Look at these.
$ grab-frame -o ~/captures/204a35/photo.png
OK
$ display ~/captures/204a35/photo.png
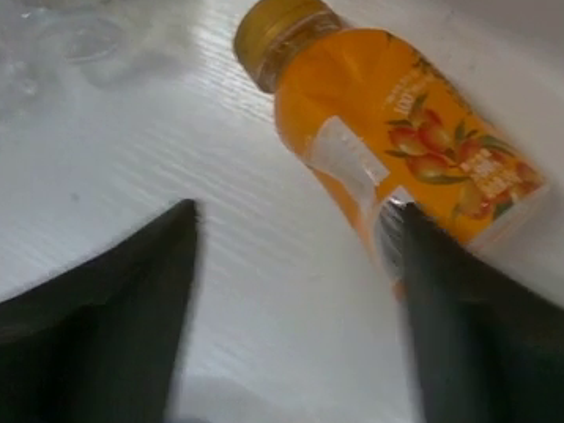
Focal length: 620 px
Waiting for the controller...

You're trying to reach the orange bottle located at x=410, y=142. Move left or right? right
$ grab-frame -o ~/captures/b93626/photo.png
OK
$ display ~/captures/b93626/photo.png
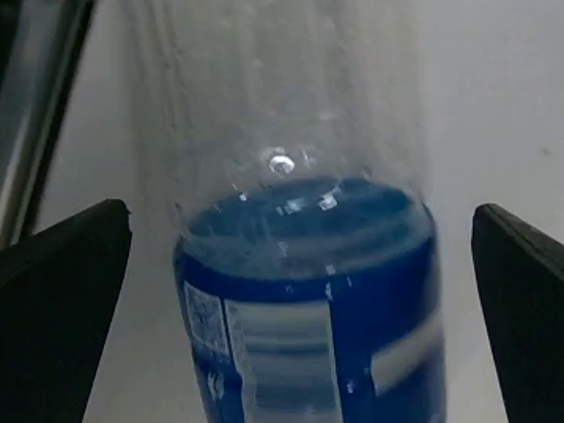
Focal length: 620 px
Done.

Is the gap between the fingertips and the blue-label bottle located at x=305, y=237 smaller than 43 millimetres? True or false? true
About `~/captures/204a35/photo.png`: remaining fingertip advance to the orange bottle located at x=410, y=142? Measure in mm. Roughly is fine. ~37 millimetres
